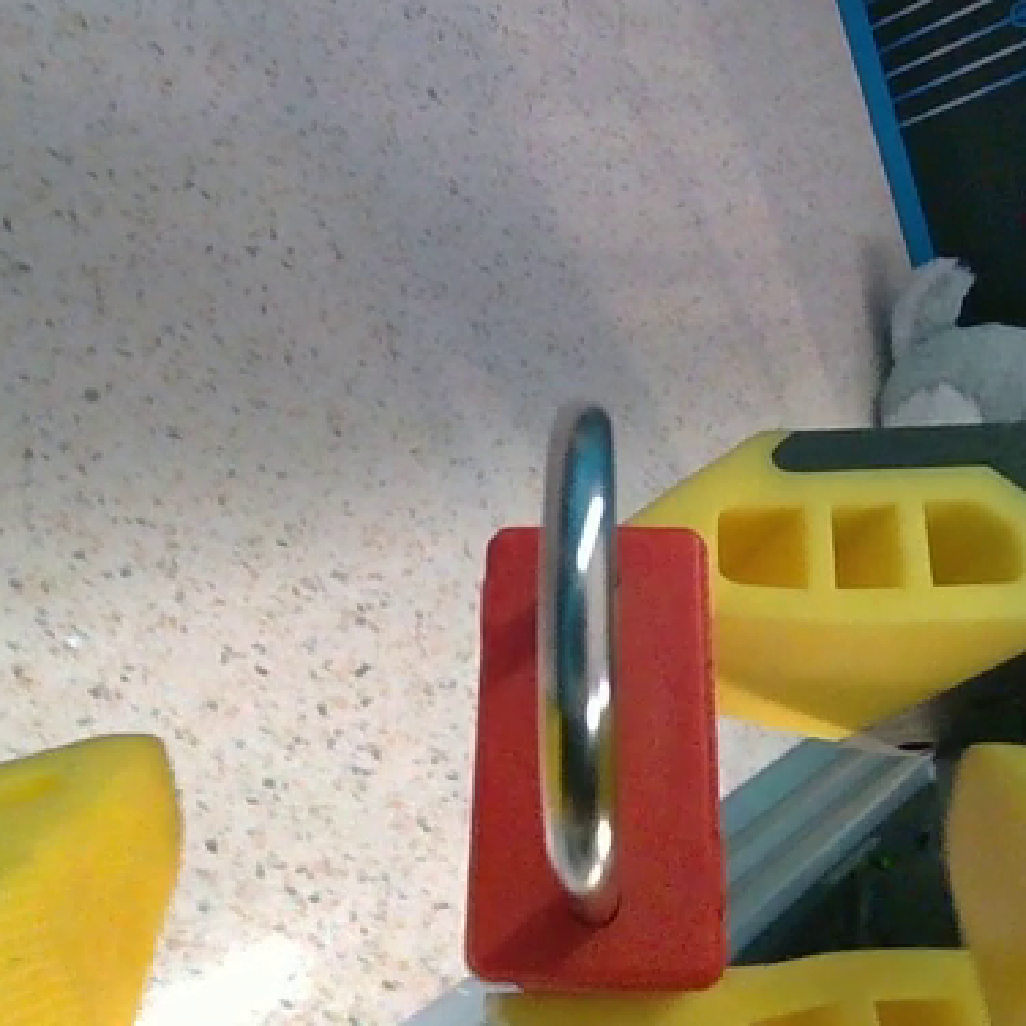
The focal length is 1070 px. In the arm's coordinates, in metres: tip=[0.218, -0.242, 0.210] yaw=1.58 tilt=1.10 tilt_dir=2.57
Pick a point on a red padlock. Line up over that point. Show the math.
Red padlock: at (596, 880)
Where the gripper would land: (559, 798)
Gap right in the image: about -0.006 m (measured in the arm's xy plane; from this camera angle, the point appears right of the landing spot)
Gap up in the image: about -0.006 m
Image right, in the arm's axes = (cos(yaw), sin(yaw)) = (cos(1.58), sin(1.58)) = (-0.009, 1.000)
Image up, in the arm's axes = (-sin(yaw), cos(yaw)) = (-1.000, -0.009)
Move = gap right * image right + gap up * image up = -0.006 * (-0.009, 1.000) + (-0.006) * (-1.000, -0.009) = (0.006, -0.006) m
Target = tip + move = (0.218, -0.242) + (0.006, -0.006) = (0.224, -0.248) m
Length of the move = sqrt(0.006^2 + (-0.006)^2) = 0.008 m
Lined up already (within 0.02 m)? 0.008 < 0.02, so yes
